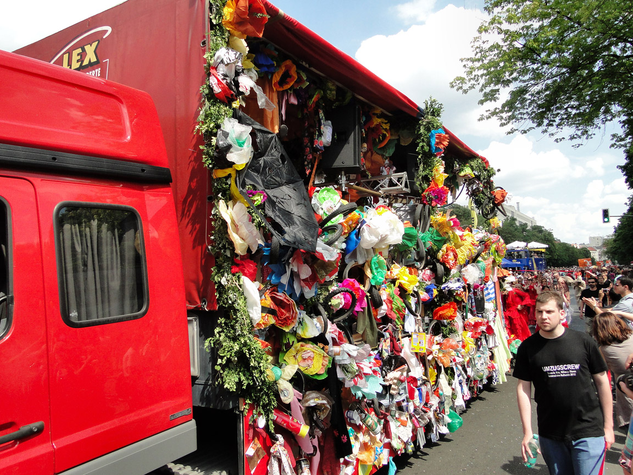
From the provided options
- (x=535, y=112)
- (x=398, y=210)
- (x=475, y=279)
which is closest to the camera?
(x=398, y=210)

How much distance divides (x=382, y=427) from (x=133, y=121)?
3.63m

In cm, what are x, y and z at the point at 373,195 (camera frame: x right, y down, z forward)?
(73, -54, 557)

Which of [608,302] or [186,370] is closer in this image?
[186,370]

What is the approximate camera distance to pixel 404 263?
17.3 feet

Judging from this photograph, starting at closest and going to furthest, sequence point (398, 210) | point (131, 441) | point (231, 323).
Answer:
1. point (131, 441)
2. point (231, 323)
3. point (398, 210)

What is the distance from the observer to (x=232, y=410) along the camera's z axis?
9.03 ft

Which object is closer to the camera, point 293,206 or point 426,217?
point 293,206

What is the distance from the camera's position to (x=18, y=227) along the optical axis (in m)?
1.79

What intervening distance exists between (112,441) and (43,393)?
0.40 metres

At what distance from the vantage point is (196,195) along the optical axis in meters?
2.79

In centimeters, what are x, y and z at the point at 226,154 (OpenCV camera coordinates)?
(-55, -50, 266)

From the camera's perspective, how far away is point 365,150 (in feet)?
17.5

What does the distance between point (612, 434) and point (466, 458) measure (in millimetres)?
2402

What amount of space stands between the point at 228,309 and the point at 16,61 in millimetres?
1636

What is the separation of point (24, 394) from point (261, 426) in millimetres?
1441

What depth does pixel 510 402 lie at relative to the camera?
722 centimetres

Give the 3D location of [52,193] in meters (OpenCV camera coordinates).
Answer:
(-1.16, -0.19, 1.92)

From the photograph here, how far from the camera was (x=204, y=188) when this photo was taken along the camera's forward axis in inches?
109

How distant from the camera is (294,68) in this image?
355 centimetres

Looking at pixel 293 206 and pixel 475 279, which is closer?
pixel 293 206

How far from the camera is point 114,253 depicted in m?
2.14

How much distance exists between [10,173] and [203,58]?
1.39m
